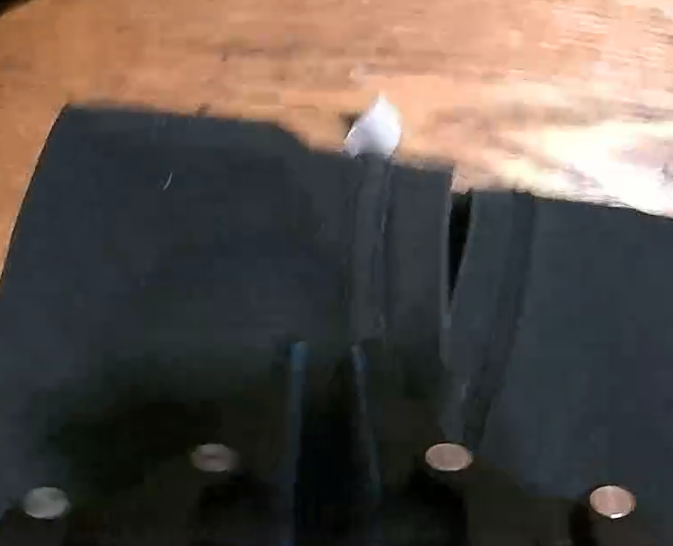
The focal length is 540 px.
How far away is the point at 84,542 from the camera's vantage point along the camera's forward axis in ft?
0.19

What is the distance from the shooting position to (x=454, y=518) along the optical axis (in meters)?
0.07

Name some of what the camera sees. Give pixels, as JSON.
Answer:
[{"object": "dark folded shirt", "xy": [226, 282]}]

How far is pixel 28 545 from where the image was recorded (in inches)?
2.23

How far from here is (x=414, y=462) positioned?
81mm
